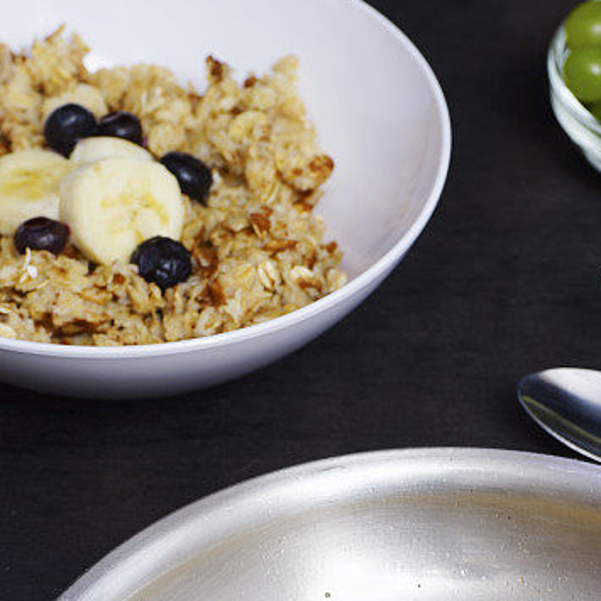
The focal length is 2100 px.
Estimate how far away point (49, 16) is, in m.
0.659
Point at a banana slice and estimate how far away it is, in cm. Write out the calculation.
Location: (119, 205)
Endpoints: (60, 212), (180, 198)
Size in pixels = √((180 − 60)² + (212 − 198)²) = 121 px
Real size ≈ 3.4 cm
Depth = focal length × real size / size in pixels = 2100 × 3.4 / 121 = 59.0 cm
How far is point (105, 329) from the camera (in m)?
0.571
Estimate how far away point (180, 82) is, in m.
0.666
